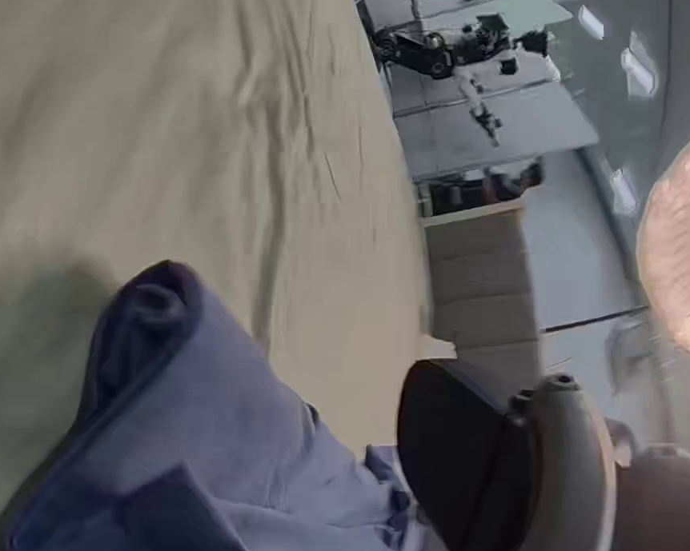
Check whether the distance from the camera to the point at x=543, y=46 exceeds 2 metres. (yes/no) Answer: yes
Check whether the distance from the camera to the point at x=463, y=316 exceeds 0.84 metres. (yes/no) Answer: yes
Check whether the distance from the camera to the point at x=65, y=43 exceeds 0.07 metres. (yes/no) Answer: yes
